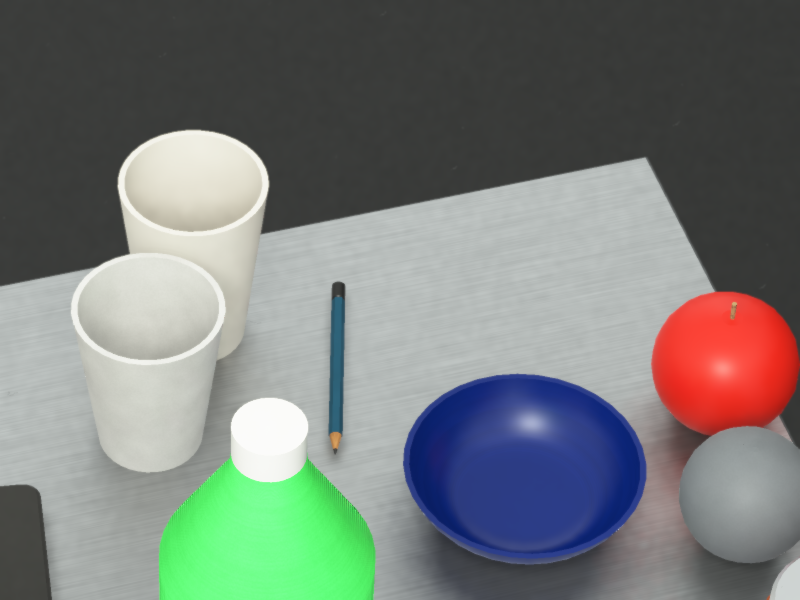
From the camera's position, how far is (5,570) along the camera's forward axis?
1.746 meters

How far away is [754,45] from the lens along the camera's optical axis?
3421 millimetres

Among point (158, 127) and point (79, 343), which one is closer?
point (79, 343)

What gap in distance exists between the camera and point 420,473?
5.867ft

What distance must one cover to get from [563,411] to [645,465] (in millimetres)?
60

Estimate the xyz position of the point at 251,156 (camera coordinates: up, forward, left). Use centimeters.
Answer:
(7.2, 181.5, 7.4)

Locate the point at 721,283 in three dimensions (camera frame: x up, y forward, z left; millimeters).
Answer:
(15, 3205, -284)

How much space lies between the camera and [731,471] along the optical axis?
1739 millimetres

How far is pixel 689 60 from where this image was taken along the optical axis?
3403mm

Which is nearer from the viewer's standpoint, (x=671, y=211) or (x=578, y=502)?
(x=578, y=502)

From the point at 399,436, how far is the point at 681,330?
0.152m

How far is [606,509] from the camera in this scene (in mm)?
1788

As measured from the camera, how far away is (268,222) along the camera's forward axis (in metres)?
3.236

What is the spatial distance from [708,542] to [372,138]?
62.69 inches

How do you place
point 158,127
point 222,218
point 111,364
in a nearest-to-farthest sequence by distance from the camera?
1. point 111,364
2. point 222,218
3. point 158,127

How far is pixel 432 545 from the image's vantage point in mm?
1782

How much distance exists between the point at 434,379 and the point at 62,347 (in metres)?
0.192

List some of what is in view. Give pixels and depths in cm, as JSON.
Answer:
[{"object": "bowl", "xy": [524, 468], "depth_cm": 181.4}, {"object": "pencil", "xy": [337, 364], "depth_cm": 185.4}]
